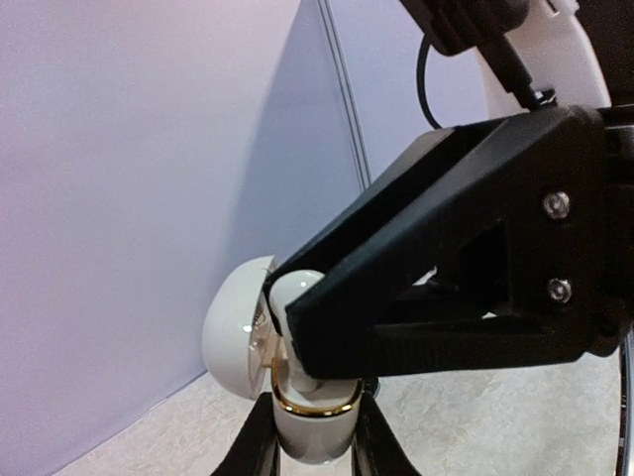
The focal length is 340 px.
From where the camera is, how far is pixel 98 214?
0.497 metres

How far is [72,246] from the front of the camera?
46.3 centimetres

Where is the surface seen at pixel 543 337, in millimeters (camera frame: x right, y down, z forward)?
(54, 25, 65)

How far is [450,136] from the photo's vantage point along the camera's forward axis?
0.307 feet

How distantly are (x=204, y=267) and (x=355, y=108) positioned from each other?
0.658m

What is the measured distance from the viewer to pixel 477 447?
13.13 inches

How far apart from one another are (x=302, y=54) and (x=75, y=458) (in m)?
1.082

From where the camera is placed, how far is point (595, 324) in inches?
2.44

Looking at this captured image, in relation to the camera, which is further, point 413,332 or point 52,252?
point 52,252

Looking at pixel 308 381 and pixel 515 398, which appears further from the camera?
pixel 515 398

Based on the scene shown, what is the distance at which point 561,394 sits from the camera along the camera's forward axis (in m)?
0.353

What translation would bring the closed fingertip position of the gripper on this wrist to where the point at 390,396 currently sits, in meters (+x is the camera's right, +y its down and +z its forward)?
(0.118, 0.198, 0.379)

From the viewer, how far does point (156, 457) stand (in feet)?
1.376

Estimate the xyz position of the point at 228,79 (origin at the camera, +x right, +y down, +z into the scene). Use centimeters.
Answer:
(-19.0, -34.0, 68.0)

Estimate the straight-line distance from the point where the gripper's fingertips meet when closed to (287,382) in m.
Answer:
0.030

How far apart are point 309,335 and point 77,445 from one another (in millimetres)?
685

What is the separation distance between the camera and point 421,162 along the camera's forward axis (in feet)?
0.298

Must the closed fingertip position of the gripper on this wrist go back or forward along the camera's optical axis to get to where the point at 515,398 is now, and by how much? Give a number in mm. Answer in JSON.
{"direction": "forward", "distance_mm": 291}

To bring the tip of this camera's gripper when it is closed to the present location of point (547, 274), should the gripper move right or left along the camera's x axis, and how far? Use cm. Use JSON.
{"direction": "right", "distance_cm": 5.4}

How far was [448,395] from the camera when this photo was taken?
1.431 ft

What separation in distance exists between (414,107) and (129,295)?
32.48 inches

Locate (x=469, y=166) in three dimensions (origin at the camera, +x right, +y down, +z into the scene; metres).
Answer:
(0.033, -0.014, 0.066)

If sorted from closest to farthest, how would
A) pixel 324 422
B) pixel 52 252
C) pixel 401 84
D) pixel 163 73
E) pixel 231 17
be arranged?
pixel 324 422 → pixel 52 252 → pixel 163 73 → pixel 231 17 → pixel 401 84

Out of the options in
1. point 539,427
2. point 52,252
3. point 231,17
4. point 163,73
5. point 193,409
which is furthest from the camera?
point 231,17

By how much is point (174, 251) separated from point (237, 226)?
15.4 centimetres

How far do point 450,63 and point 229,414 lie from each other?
914 mm
